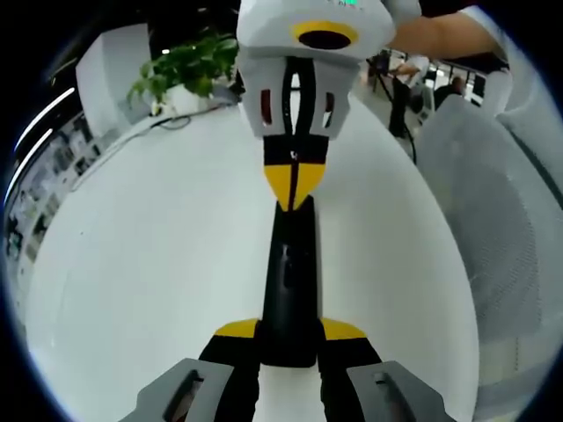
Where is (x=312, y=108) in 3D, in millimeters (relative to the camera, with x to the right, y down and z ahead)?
(16, -82, 111)

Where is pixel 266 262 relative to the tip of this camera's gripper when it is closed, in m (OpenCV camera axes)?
(-0.018, -0.019, 0.033)

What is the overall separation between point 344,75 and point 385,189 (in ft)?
0.504

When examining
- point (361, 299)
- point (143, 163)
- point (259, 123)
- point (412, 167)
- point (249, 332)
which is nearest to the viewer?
point (249, 332)

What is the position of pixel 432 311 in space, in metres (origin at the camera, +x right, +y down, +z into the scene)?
(0.125, 0.076, 0.116)

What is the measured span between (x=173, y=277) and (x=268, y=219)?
0.369 ft

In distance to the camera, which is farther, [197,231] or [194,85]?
[194,85]

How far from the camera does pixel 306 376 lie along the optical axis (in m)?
0.099

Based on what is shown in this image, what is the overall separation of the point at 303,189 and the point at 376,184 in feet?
0.405

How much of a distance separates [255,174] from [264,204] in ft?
0.195

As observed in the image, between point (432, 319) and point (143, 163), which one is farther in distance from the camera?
point (143, 163)

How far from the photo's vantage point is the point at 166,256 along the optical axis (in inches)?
6.38

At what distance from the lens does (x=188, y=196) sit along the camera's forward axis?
21.7 centimetres

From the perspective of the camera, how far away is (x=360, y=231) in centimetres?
17.2

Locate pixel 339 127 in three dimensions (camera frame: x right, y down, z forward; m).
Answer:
(0.037, -0.073, 0.123)

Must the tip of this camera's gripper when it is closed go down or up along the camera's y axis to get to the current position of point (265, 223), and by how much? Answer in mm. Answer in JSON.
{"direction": "up", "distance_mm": 52}

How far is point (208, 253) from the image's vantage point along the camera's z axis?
0.164 m

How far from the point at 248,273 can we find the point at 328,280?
0.218ft

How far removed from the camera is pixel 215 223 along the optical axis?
18.6cm

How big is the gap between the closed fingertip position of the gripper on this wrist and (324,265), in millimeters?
46

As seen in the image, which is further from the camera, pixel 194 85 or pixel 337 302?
pixel 194 85

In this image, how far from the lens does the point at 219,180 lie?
0.766 feet

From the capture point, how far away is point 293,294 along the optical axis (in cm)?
12.5

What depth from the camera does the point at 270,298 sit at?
4.98 inches

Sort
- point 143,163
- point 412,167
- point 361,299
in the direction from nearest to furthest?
point 361,299
point 412,167
point 143,163

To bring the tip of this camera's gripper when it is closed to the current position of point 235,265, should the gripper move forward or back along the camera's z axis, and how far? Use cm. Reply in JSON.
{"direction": "forward", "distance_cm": 3.2}

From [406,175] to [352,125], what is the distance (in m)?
0.185
